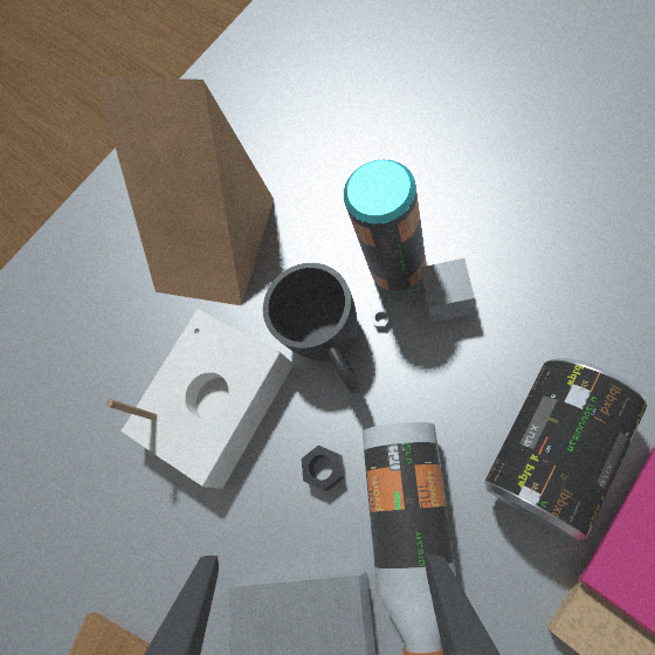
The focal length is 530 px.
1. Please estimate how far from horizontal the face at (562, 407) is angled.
Roughly 23 deg.
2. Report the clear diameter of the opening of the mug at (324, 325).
Roughly 7cm.
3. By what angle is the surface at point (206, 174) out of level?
Roughly 54 deg.
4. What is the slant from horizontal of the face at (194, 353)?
Roughly 0 deg.
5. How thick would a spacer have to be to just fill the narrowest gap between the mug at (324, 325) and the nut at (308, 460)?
Roughly 5cm.
